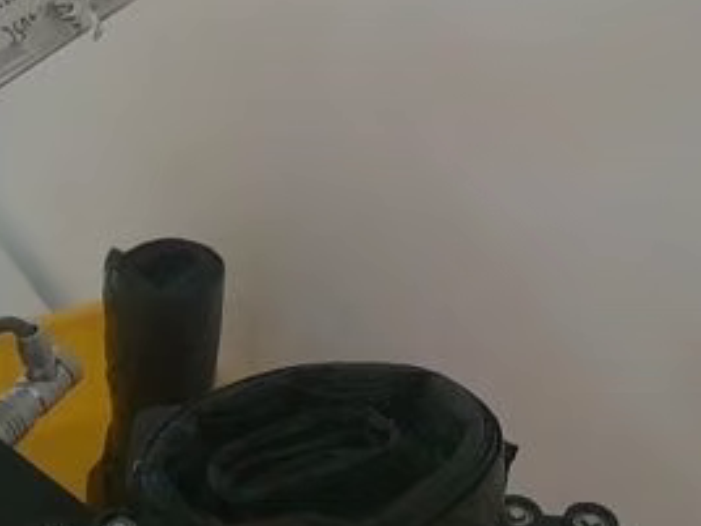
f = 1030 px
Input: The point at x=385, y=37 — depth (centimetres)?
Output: 35.9 centimetres.
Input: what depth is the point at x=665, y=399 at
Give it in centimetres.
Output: 29.0 centimetres.
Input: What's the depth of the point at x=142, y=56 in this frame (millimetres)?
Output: 511 millimetres.
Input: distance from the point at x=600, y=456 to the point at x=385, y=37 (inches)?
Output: 6.2 inches.
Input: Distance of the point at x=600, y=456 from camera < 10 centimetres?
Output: No.
